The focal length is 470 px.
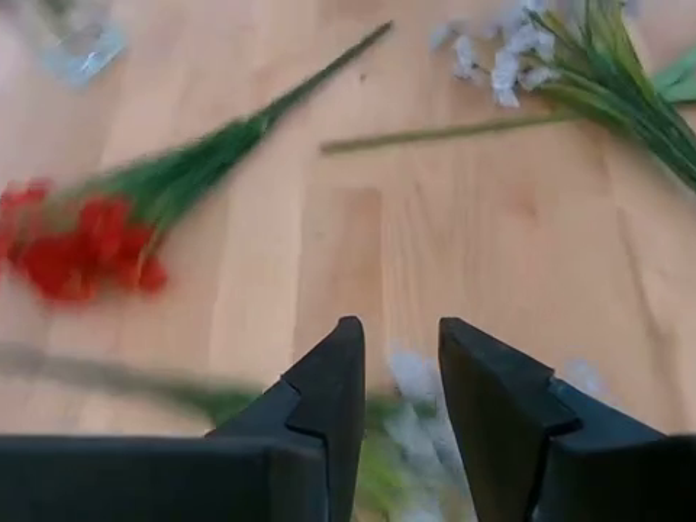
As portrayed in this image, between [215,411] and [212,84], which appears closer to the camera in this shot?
[215,411]

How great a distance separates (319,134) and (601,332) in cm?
20.8

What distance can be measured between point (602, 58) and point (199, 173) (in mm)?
260

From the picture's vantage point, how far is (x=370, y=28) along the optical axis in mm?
354

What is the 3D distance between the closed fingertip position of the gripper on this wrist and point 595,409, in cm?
5.0

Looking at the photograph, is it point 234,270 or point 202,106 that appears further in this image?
point 202,106

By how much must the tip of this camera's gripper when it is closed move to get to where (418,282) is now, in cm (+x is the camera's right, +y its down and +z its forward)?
(2.7, -0.8, 15.4)

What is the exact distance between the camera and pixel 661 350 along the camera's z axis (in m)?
0.236

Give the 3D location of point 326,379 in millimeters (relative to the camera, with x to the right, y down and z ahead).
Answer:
(-3, 19, 74)

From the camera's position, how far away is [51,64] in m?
0.351

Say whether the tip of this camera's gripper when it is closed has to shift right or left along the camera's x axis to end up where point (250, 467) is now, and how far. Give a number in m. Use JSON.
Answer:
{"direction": "left", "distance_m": 0.020}

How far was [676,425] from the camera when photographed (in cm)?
22.1

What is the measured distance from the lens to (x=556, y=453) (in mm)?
56

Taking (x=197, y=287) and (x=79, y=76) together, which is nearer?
(x=197, y=287)

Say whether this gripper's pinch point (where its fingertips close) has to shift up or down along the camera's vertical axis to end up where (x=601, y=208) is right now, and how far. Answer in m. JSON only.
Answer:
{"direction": "up", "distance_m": 0.052}

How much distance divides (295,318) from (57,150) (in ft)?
0.699

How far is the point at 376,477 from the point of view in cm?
18.9

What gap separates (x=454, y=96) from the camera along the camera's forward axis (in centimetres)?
32.0

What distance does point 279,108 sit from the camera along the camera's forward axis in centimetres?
32.2

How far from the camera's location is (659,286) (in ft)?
0.824

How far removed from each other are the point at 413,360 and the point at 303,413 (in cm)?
17.6

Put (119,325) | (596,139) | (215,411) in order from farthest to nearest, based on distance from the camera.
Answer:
(596,139)
(119,325)
(215,411)

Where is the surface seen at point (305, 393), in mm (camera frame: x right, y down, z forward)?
(-6, 20, 69)

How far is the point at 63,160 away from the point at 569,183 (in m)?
0.332

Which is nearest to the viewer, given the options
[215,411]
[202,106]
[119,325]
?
[215,411]

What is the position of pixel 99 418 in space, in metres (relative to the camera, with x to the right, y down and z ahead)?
(-0.129, 0.082, 0.245)

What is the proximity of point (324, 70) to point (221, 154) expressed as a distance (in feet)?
0.327
